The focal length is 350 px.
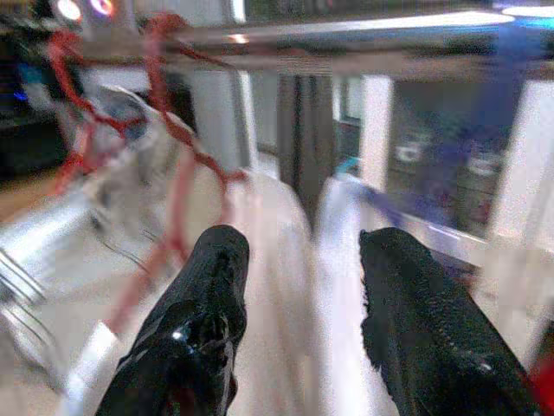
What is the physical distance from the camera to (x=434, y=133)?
825 millimetres

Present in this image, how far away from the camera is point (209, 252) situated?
80 mm

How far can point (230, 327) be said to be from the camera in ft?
0.224

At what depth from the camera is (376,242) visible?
8.8cm

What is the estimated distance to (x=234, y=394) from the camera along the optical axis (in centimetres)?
7.7

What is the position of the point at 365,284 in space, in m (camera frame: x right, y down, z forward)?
(0.024, 0.022, 0.093)

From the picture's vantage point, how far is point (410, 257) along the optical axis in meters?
0.078

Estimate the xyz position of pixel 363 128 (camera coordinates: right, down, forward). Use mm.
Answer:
(205, -176, 822)

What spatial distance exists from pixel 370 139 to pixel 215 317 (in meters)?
0.807

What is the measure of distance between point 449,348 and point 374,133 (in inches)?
31.83

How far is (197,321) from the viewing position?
2.48 inches

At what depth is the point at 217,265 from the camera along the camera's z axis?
77 mm

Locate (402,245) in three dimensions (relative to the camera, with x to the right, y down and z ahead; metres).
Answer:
(0.030, 0.010, 0.083)

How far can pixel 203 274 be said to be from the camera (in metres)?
0.073
